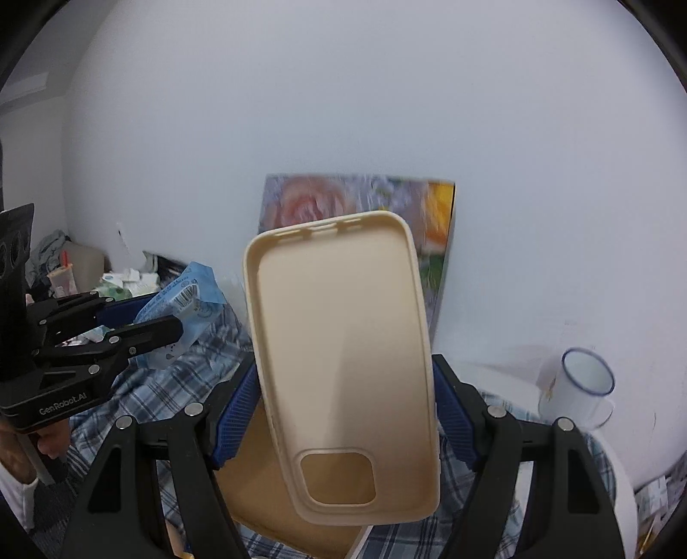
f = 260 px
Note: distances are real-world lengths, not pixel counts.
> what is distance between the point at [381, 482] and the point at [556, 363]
About 445 millimeters.
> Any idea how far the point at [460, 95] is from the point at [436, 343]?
About 400 millimeters.
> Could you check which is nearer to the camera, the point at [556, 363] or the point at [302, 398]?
The point at [302, 398].
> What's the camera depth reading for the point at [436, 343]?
About 434 millimeters.
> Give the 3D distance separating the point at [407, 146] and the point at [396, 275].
About 306 millimeters.
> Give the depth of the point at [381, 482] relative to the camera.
About 96 millimeters.
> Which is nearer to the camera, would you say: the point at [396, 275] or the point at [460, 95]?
The point at [396, 275].
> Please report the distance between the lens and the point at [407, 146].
About 331 millimeters.
